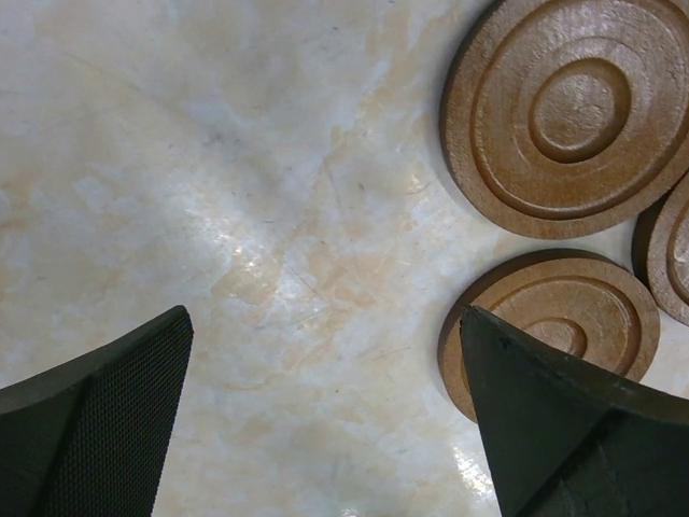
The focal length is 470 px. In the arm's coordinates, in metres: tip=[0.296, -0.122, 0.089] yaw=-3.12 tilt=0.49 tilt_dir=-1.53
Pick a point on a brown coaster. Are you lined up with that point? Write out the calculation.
Brown coaster: at (585, 86)
Where the gripper would land: (327, 240)
Gap right in the picture ≈ 0.105 m
Gap up in the picture ≈ 0.069 m
Picture right, in the arm's axes = (cos(yaw), sin(yaw)) = (cos(-3.12), sin(-3.12)) = (-1.000, -0.022)
Picture up, in the arm's axes = (-sin(yaw), cos(yaw)) = (0.022, -1.000)
Move = gap right × picture right + gap up × picture up = 0.105 × (-1.000, -0.022) + 0.069 × (0.022, -1.000) = (-0.103, -0.071) m
Goal = tip + move = (0.296, -0.122) + (-0.103, -0.071) = (0.193, -0.193) m
Length of the move = √((-0.103)² + (-0.071)²) = 0.125 m
Lined up (within 0.02 m)? 0.125 ≥ 0.02, so no
